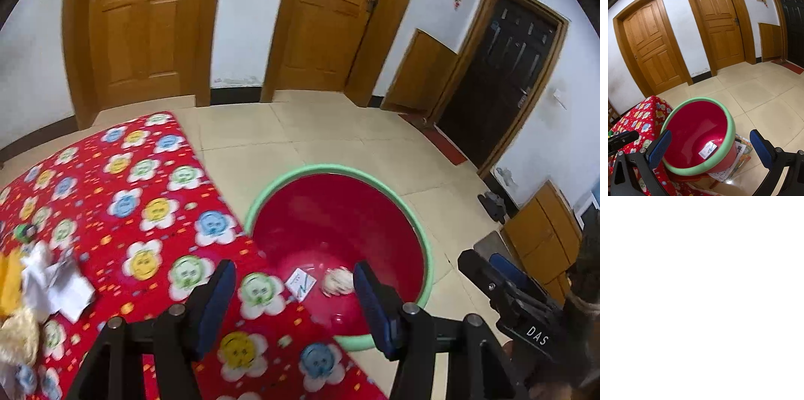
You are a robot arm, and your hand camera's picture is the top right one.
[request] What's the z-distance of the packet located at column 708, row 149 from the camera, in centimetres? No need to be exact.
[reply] 38
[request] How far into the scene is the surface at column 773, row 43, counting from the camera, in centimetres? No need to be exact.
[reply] 139
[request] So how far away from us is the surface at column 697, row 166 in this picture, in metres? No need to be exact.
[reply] 0.14
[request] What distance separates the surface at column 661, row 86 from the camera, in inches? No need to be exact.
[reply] 67
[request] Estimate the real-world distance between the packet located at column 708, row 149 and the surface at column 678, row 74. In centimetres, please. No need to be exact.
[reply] 154
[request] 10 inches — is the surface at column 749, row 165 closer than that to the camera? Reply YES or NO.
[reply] NO
